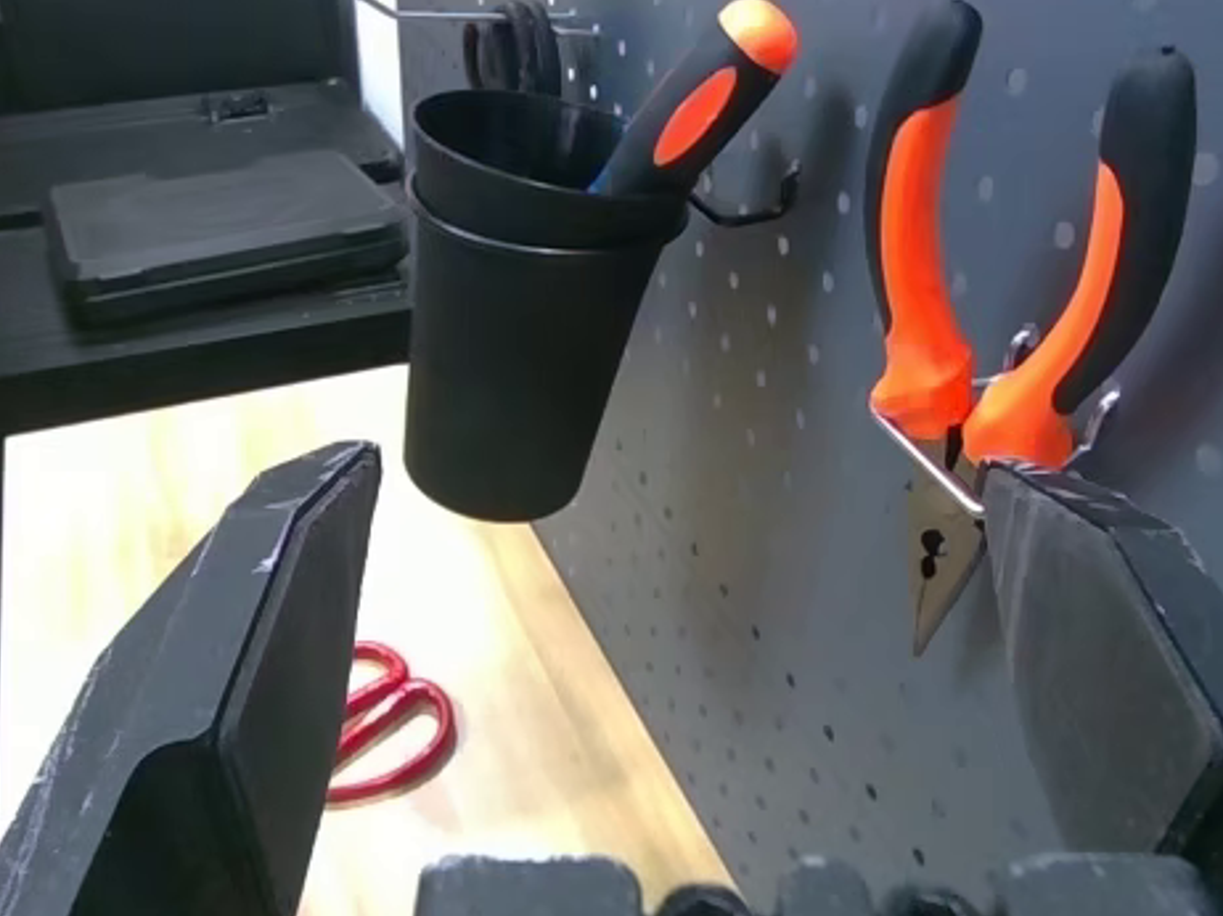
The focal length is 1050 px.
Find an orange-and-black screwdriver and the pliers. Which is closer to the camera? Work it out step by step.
Orange-and-black screwdriver: pixel (708, 96), depth ≈ 26.9 cm
Pliers: pixel (956, 430), depth ≈ 22.7 cm
Depths: 22.7 < 26.9
Closer to the camera: pliers
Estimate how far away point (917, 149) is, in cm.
19.8
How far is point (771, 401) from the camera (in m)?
0.352
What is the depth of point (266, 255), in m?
1.038
